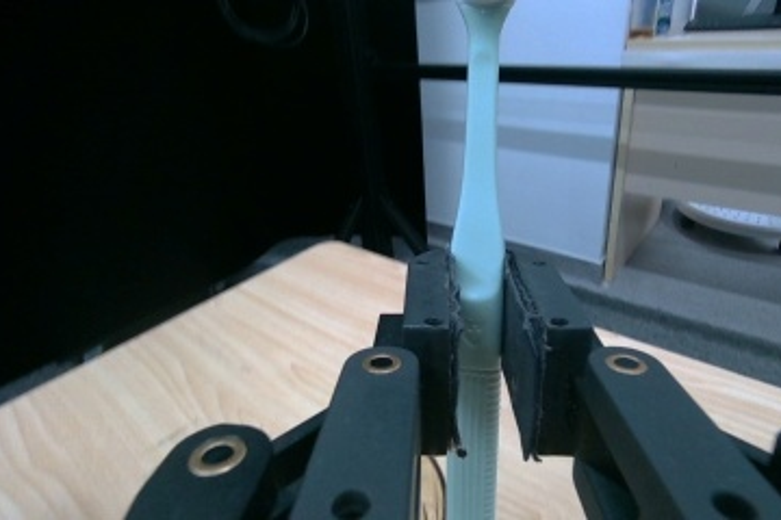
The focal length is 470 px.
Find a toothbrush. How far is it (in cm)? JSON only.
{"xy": [478, 243], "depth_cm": 10.1}
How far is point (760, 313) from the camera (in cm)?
132.5
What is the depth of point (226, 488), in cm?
5.1
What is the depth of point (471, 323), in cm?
10.1
